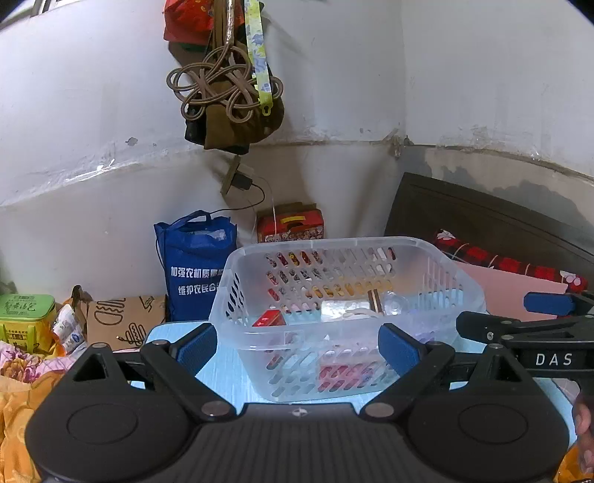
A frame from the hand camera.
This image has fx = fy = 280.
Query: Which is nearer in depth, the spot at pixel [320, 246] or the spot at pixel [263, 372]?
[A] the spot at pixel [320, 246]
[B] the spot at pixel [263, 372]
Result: [B] the spot at pixel [263, 372]
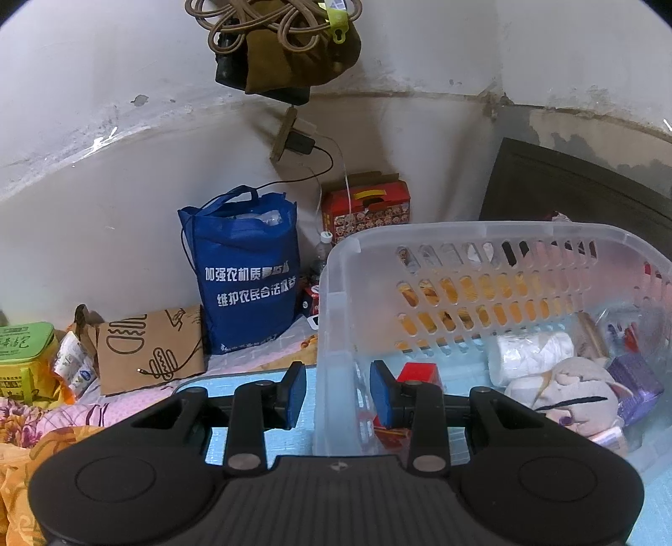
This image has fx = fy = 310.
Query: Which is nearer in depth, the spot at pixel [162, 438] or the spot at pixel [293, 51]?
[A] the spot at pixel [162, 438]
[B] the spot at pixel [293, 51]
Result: [A] the spot at pixel [162, 438]
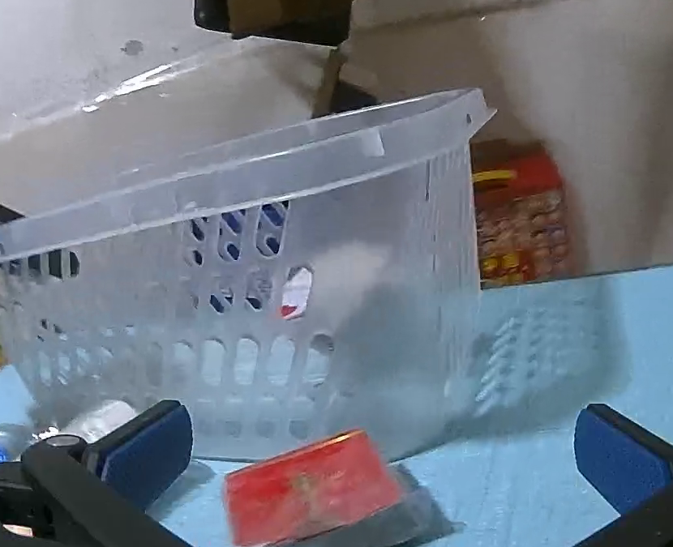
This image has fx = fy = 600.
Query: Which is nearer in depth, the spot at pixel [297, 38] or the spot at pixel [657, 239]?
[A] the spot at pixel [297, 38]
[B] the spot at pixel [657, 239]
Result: [A] the spot at pixel [297, 38]
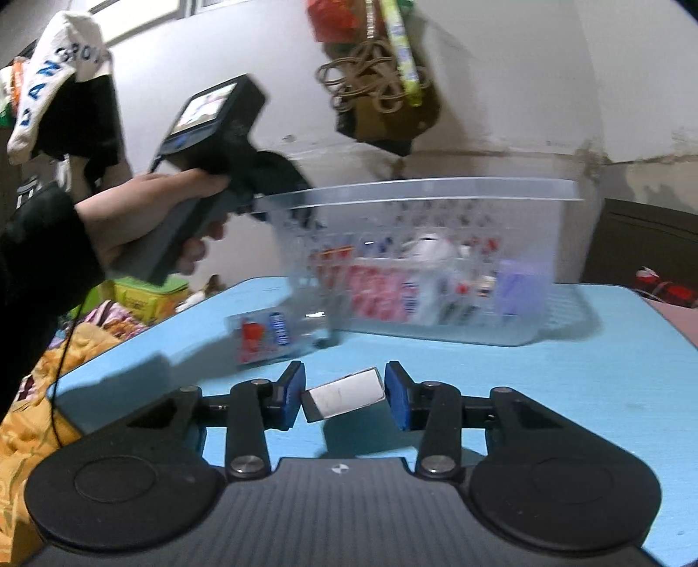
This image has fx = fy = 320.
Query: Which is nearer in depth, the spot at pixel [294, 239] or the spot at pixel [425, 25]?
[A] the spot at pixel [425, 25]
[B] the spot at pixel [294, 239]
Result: [B] the spot at pixel [294, 239]
